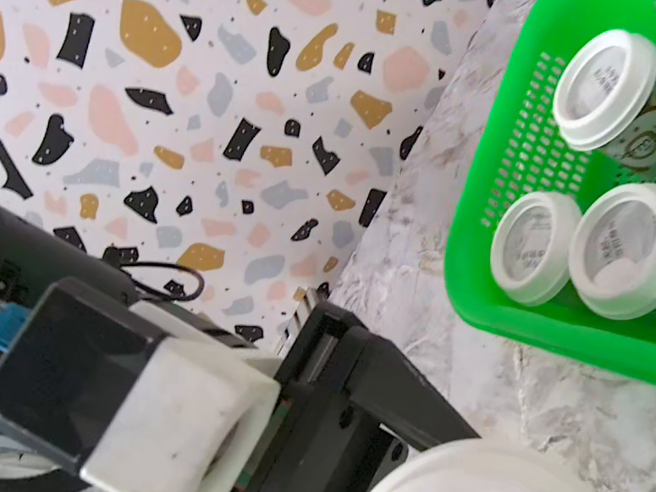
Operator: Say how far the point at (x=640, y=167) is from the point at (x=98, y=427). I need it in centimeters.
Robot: ~36.4cm
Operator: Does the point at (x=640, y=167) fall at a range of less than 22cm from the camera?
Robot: no
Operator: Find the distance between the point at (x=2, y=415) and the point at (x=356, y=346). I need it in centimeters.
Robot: ~9.8cm
